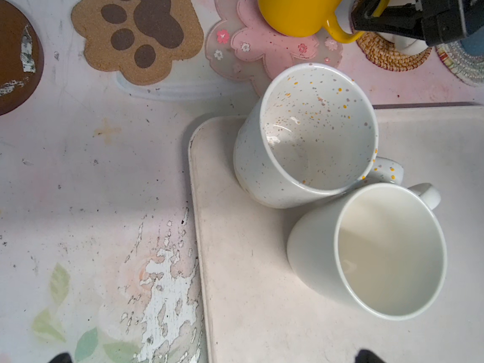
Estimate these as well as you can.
Please say which is farther from the gripper's fingertips: the tray seen at [286, 340] or the plain white mug seen at [336, 259]. the tray
Euclidean distance to the gripper's fingertips: which is larger, that of the speckled mug seen at [305, 149] or that of the bare pink flower coaster seen at [249, 52]? Name the object. the bare pink flower coaster
